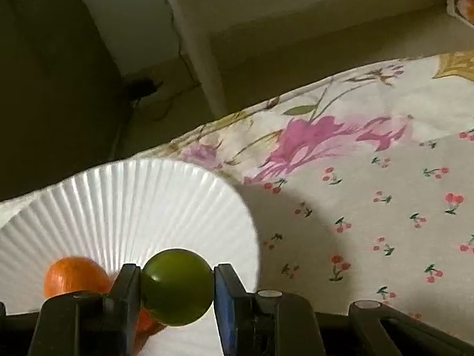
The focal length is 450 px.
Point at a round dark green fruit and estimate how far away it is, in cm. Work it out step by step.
Pixel: (177, 277)
Endpoints: (177, 249), (177, 326)
Apparent span = 326 - 249 = 77 px
True span ≈ 2.5 cm
Distance = focal length × true span / apparent span = 450 × 2.5 / 77 = 14.6 cm
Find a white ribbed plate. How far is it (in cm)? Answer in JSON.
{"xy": [114, 214], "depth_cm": 30.9}
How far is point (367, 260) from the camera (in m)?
0.24
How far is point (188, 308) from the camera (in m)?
0.14
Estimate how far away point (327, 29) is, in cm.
115.9
